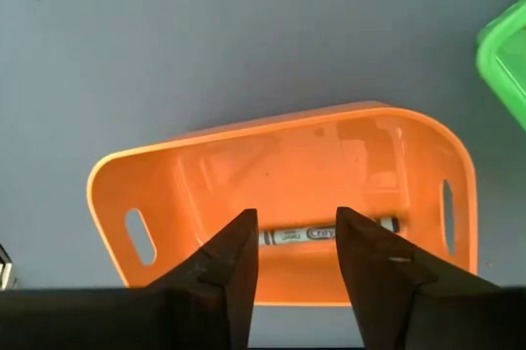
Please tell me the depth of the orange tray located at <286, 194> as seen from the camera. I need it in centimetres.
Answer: 18.1 centimetres.
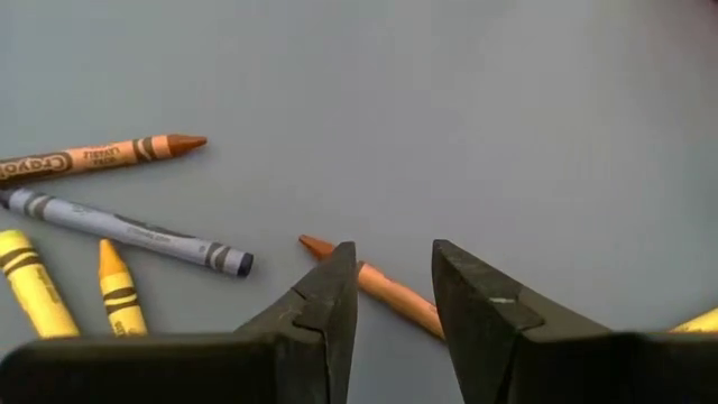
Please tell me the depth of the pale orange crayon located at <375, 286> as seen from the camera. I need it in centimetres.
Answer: 12.8 centimetres.
